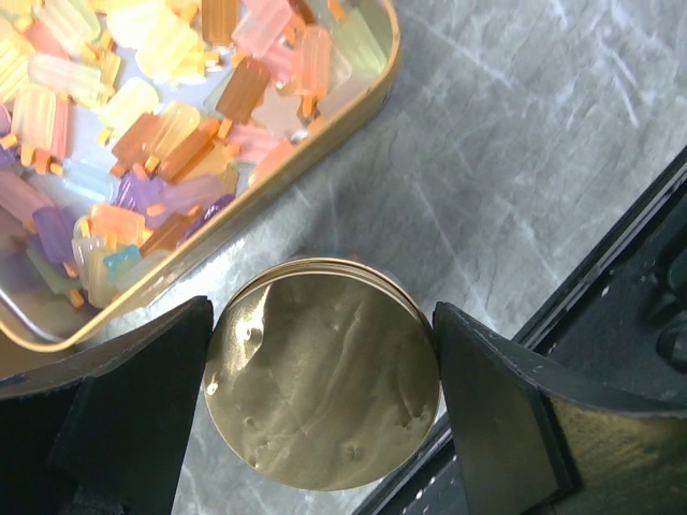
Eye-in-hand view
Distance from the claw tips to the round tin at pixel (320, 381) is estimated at 0.028 m.
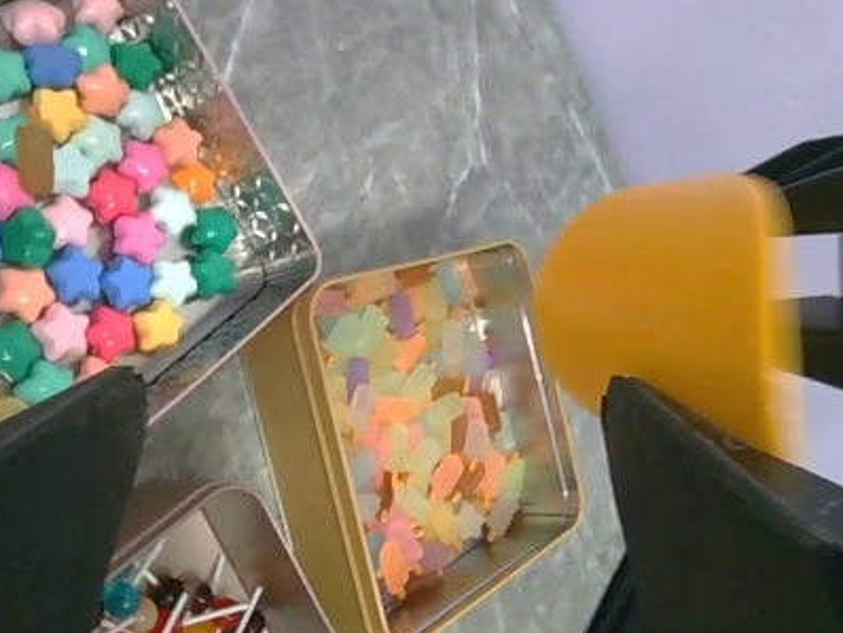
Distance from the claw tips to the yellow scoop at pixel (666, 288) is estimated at 0.060 m.
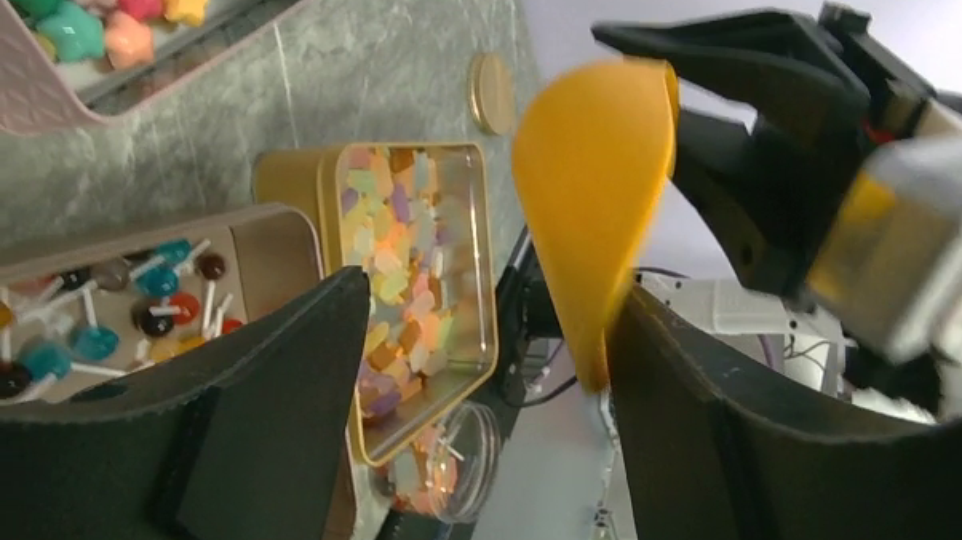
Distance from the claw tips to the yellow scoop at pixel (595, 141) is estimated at 0.044 m.
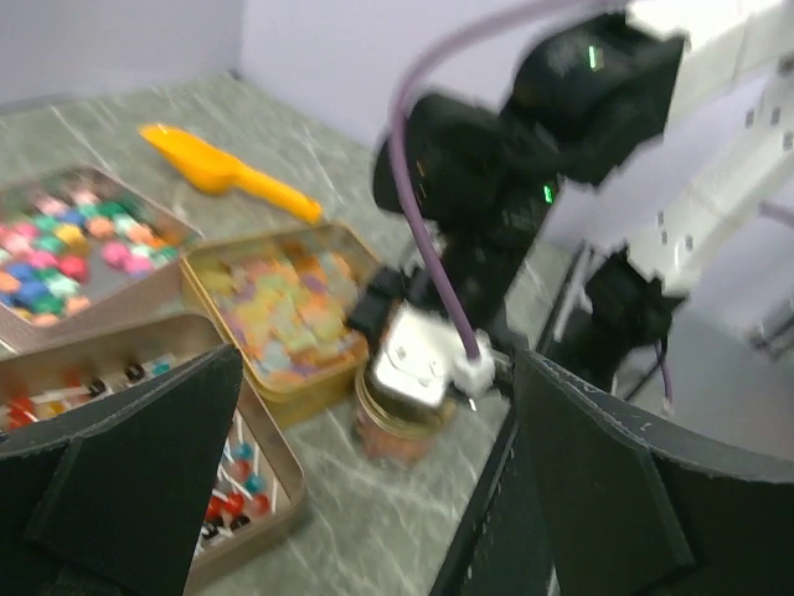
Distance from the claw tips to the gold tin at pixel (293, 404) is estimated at 0.261 m.
